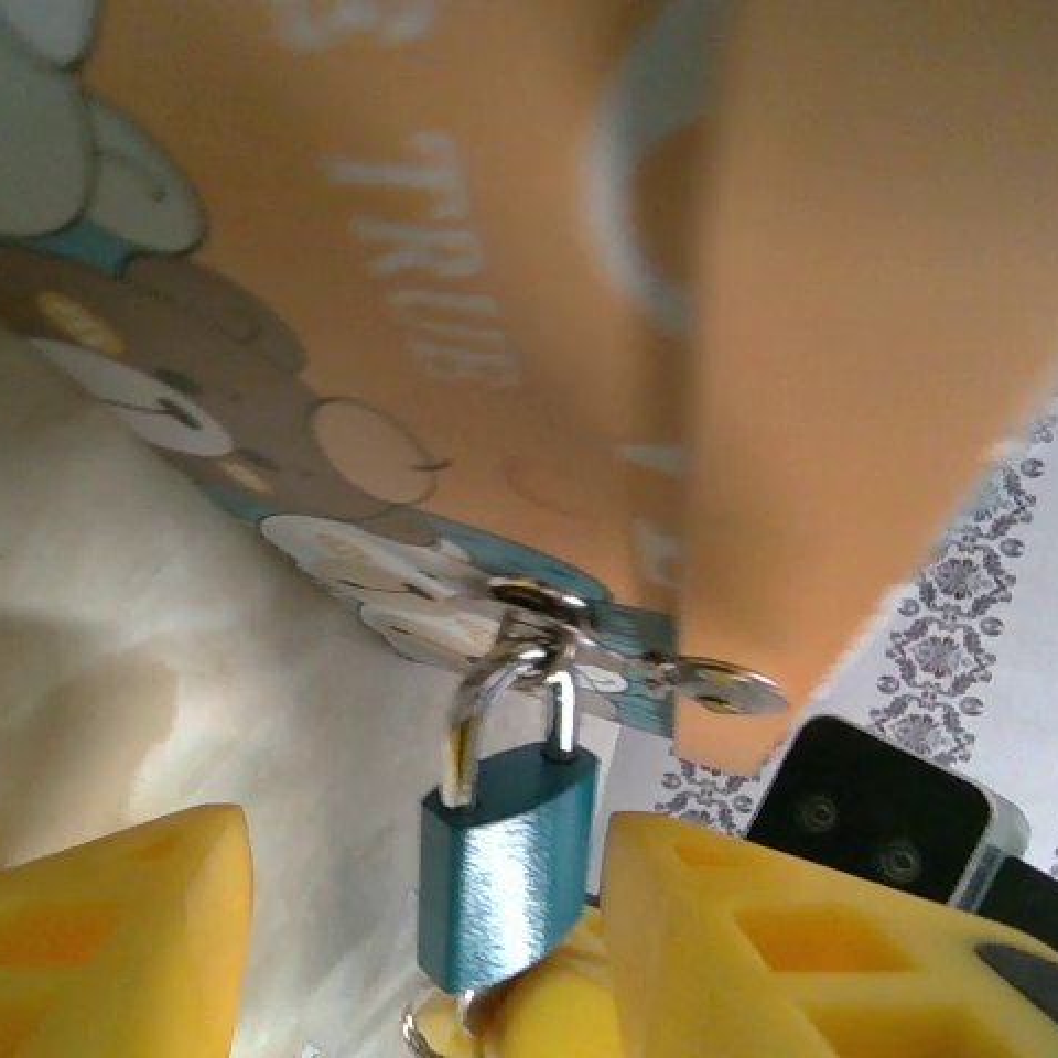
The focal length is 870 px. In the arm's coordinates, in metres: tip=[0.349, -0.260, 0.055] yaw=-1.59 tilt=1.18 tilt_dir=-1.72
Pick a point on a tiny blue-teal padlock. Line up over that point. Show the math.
Tiny blue-teal padlock: at (505, 825)
Spot straight below the gripper: (137, 749)
Gap right in the picture ≈ 0.011 m
Gap up in the picture ≈ -0.005 m
Picture right, in the arm's axes = (cos(yaw), sin(yaw)) = (cos(-1.59), sin(-1.59)) = (-0.019, -1.000)
Picture up, in the arm's axes = (-sin(yaw), cos(yaw)) = (1.000, -0.019)
Move = gap right * picture right + gap up * picture up = 0.011 * (-0.019, -1.000) + (-0.005) * (1.000, -0.019) = (-0.005, -0.011) m
New position = tip + move = (0.349, -0.260) + (-0.005, -0.011) = (0.344, -0.271) m
Length of the move = sqrt((-0.005)^2 + (-0.011)^2) = 0.012 m
Lined up already (within 0.02 m)? 0.012 < 0.02, so yes
